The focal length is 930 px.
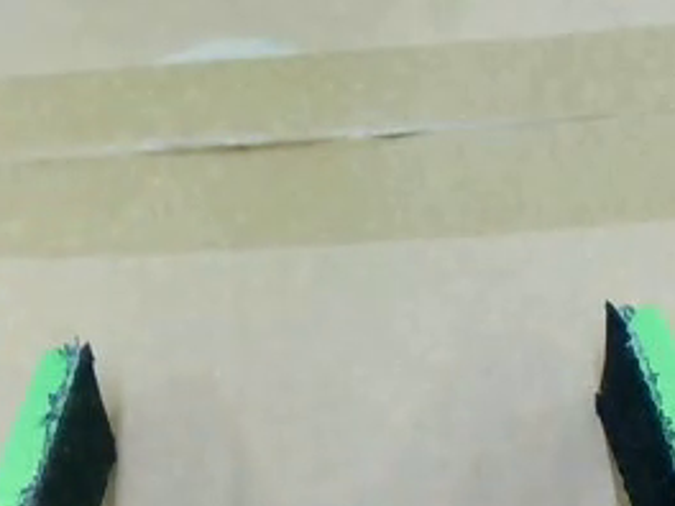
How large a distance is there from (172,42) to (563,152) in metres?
0.093

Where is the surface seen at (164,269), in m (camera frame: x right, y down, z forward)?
(-0.030, 0.003, 0.162)

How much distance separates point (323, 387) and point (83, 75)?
0.293 feet

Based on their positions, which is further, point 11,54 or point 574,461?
point 11,54

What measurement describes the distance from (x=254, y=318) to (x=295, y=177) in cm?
2.9

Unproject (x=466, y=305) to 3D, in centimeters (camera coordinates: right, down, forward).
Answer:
(2.1, 0.9, 15.2)

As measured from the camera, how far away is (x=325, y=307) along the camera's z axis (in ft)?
0.506

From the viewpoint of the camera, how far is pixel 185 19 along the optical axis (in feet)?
0.681

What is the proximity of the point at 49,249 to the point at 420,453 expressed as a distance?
3.05 inches

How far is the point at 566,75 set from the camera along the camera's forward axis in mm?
175

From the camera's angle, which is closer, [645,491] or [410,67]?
[645,491]

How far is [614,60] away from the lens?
17.6 centimetres

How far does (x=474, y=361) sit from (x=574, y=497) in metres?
0.027

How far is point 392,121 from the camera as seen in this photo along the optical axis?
0.174 meters

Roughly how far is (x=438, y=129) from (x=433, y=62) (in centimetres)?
1.8

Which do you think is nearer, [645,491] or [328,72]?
[645,491]

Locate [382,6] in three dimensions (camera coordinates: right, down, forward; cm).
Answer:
(1.0, -5.5, 20.3)

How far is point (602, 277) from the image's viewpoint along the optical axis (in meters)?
0.152

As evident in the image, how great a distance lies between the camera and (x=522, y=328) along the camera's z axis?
0.487 feet

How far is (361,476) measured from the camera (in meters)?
0.139

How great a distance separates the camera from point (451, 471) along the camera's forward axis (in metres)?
0.137
